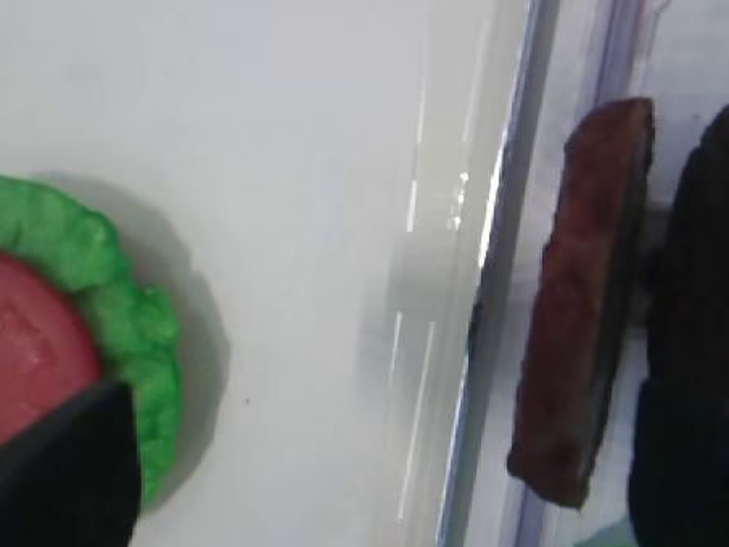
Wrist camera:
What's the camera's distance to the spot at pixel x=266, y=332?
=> It's 24.0cm away.
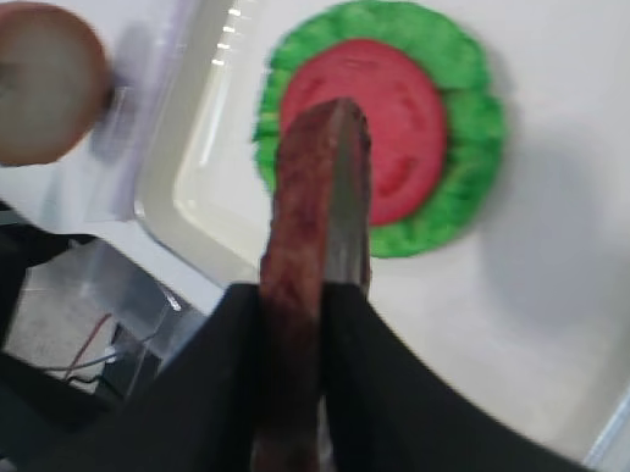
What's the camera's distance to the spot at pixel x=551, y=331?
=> It's 27.1cm away.
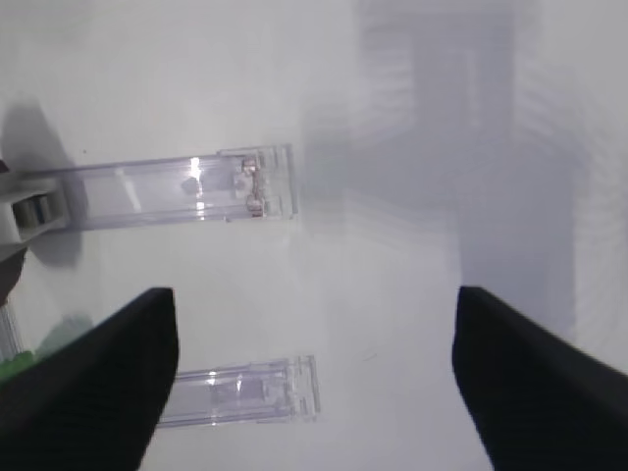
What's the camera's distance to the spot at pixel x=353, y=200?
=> It's 25.4cm away.
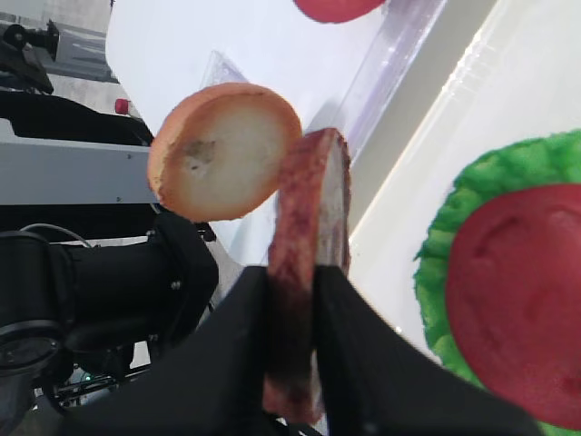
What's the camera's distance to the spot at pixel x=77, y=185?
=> It's 92.8cm away.
